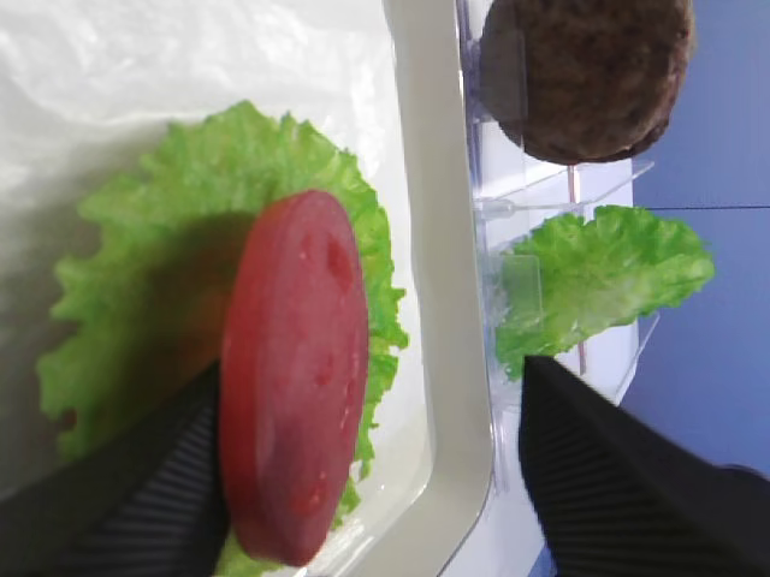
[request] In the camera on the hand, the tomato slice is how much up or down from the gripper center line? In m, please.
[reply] Up: 0.011 metres.
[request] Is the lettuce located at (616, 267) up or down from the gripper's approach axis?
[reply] Down.
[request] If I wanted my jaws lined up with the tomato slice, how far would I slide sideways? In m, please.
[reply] Left: 0.019 metres.
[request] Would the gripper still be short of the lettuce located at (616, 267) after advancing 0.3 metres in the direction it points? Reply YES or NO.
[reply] NO.
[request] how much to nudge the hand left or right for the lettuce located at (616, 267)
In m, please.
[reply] Right: 0.115 metres.
